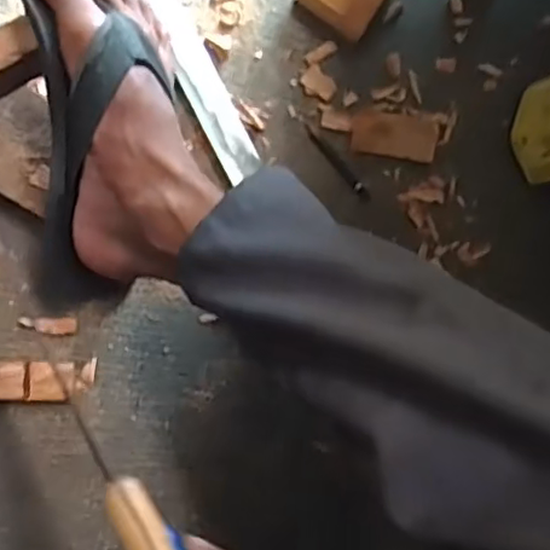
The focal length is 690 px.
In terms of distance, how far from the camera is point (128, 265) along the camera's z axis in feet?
1.562

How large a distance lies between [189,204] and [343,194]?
0.194 metres

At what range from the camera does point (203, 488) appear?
0.555 metres

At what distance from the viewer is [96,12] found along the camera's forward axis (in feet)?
1.418

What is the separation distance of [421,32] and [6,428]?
0.481 m

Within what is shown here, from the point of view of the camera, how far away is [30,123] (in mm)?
526

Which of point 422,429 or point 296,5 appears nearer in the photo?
point 422,429

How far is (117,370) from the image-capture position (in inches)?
21.75

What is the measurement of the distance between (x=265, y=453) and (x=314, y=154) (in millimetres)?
250

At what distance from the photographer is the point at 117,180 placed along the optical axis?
17.59 inches

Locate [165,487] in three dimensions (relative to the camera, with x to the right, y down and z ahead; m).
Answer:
(-0.087, 0.168, 0.550)

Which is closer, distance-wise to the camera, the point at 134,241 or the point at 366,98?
the point at 134,241

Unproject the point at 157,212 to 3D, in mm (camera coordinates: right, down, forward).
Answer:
(-75, -40, 437)

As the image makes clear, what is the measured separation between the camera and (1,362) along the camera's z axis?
529 millimetres

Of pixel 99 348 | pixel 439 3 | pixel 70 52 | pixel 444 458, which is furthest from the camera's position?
pixel 439 3

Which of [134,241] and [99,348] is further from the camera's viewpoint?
[99,348]

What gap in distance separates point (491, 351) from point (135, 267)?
250mm

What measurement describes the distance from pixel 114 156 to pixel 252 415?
0.240 meters

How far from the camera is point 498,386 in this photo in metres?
0.311

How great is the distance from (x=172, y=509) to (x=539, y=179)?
40.4 cm

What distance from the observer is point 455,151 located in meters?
0.601

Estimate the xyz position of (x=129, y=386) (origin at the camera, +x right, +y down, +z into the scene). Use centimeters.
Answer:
(-11.7, 8.9, 55.2)

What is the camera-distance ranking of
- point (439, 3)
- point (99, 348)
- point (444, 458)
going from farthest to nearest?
point (439, 3) → point (99, 348) → point (444, 458)
